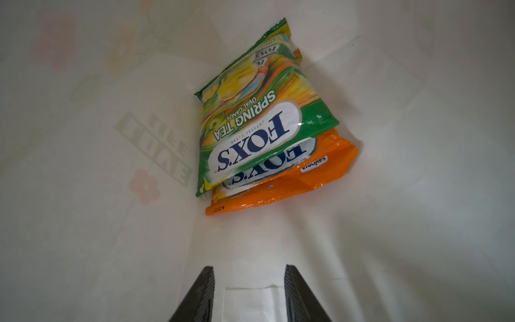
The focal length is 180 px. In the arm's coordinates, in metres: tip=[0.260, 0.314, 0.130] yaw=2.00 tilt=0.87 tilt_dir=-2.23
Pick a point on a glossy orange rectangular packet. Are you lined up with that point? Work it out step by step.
Glossy orange rectangular packet: pixel (328, 164)
Going straight down, the gripper lands at: (270, 265)
Offset right in the image ~ 0.042 m
Offset up in the image ~ 0.066 m
Image right, in the arm's axes = (cos(yaw), sin(yaw)) = (cos(2.00), sin(2.00)) = (-0.416, 0.909)
Image up, in the arm's axes = (-sin(yaw), cos(yaw)) = (-0.909, -0.416)
Move = offset right * image right + offset up * image up = 0.042 * (-0.416, 0.909) + 0.066 * (-0.909, -0.416) = (-0.077, 0.011) m
New position = tip + move = (0.260, 0.314) + (-0.077, 0.011) = (0.183, 0.325) m
Length of the move = sqrt((-0.077)**2 + 0.011**2) = 0.078 m
Lined up (within 0.02 m)? 0.078 >= 0.02, so no
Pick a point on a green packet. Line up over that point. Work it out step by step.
Green packet: pixel (263, 109)
Going straight down, the gripper lands at: (270, 265)
Offset right in the image ~ -0.004 m
Offset up in the image ~ 0.118 m
Image right, in the arm's axes = (cos(yaw), sin(yaw)) = (cos(2.00), sin(2.00)) = (-0.416, 0.909)
Image up, in the arm's axes = (-sin(yaw), cos(yaw)) = (-0.909, -0.416)
Move = offset right * image right + offset up * image up = -0.004 * (-0.416, 0.909) + 0.118 * (-0.909, -0.416) = (-0.106, -0.053) m
New position = tip + move = (0.260, 0.314) + (-0.106, -0.053) = (0.154, 0.261) m
Length of the move = sqrt((-0.106)**2 + (-0.053)**2) = 0.119 m
Already lined up (within 0.02 m)? 0.119 >= 0.02, so no
